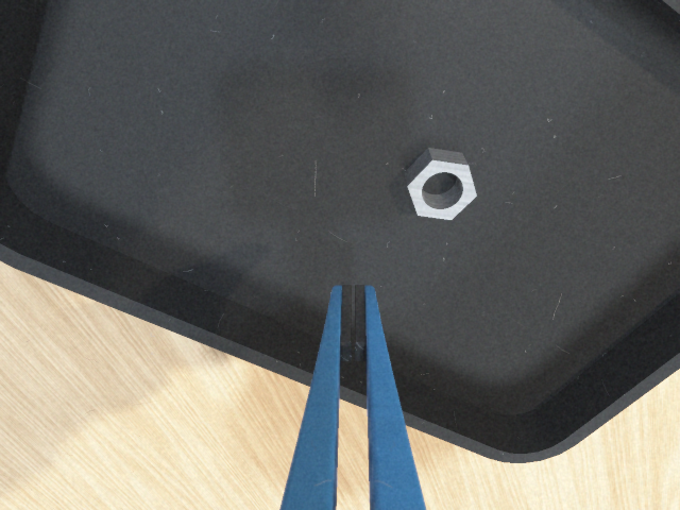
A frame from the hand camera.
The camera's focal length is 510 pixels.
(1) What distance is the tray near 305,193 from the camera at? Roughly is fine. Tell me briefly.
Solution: It's roughly 0.17m from the lens.
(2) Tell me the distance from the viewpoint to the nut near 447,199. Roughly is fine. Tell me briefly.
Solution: Looks like 0.17m.
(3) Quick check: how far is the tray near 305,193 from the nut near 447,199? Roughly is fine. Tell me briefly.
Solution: The distance is about 0.05m.
